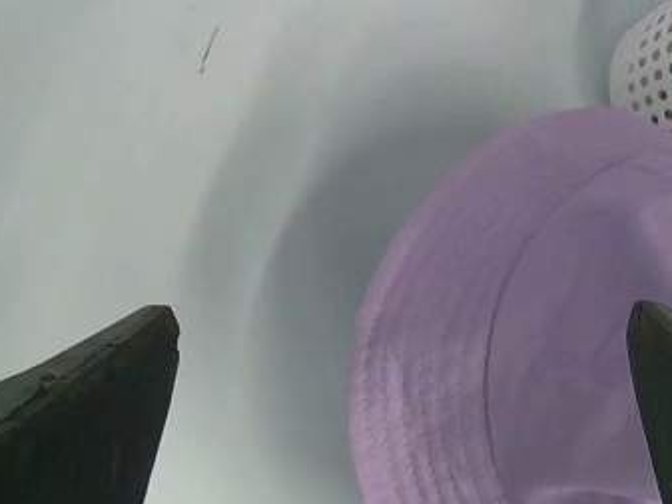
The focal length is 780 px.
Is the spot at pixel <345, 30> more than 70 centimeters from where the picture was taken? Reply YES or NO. NO.
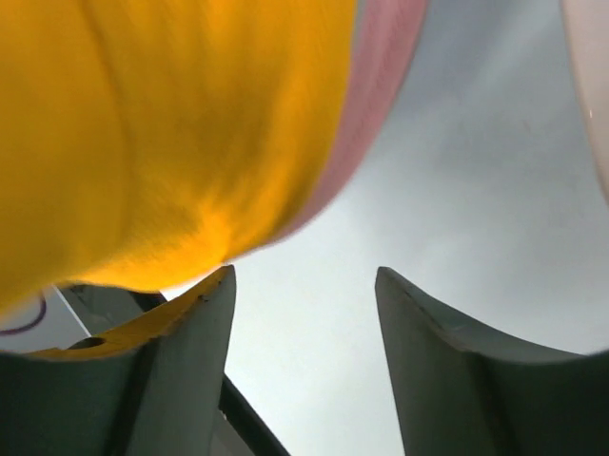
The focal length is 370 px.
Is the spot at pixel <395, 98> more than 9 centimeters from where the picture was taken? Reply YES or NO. YES.
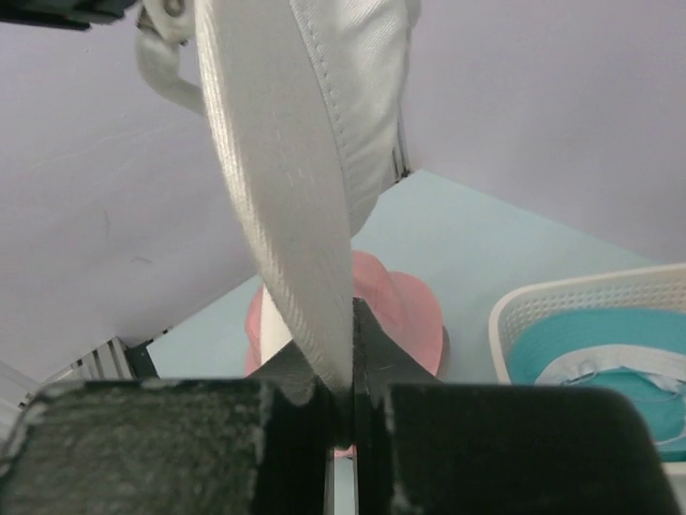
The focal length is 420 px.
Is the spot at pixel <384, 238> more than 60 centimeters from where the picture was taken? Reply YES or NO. YES.
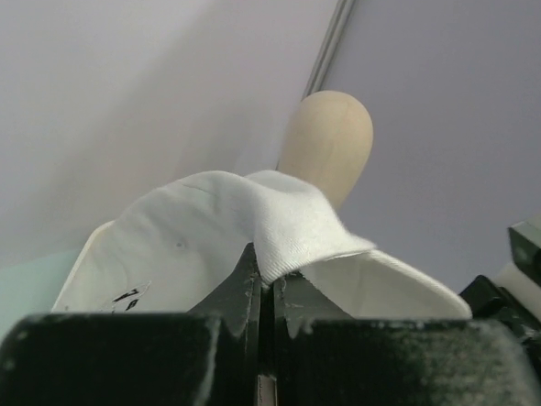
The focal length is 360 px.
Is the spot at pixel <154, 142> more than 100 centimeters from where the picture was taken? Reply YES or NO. NO.
